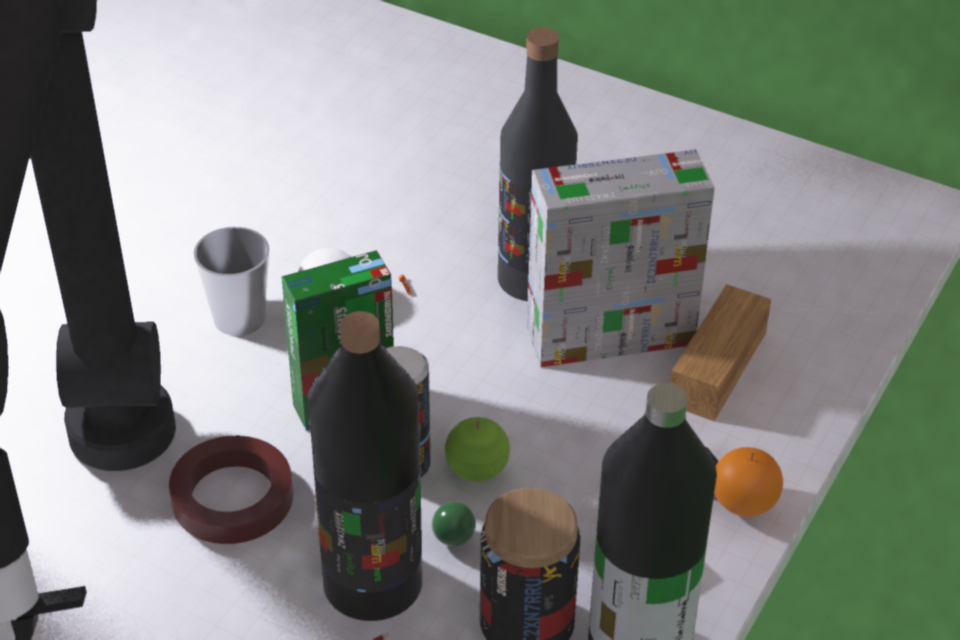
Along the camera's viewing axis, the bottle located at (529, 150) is 1.73 metres out.
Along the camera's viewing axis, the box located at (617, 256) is 1.71 metres out.
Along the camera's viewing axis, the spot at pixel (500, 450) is 1.65 metres out.
